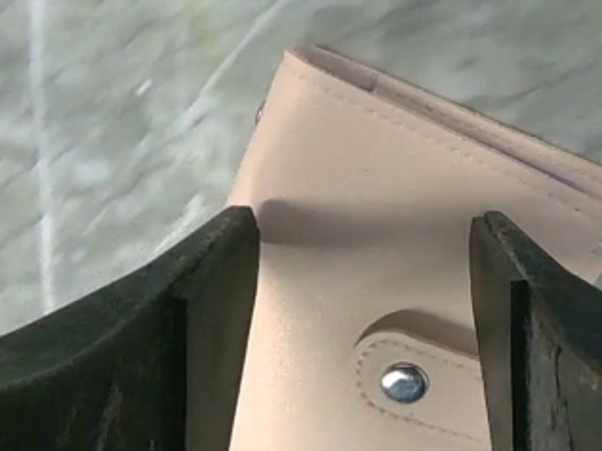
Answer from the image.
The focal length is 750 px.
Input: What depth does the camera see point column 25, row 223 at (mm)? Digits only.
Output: 193
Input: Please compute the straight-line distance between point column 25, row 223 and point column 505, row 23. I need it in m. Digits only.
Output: 0.125
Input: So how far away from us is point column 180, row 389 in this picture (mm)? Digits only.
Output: 101
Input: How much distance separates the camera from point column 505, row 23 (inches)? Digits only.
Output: 5.6
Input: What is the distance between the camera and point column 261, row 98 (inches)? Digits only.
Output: 6.4
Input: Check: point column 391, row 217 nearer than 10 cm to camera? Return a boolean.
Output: False
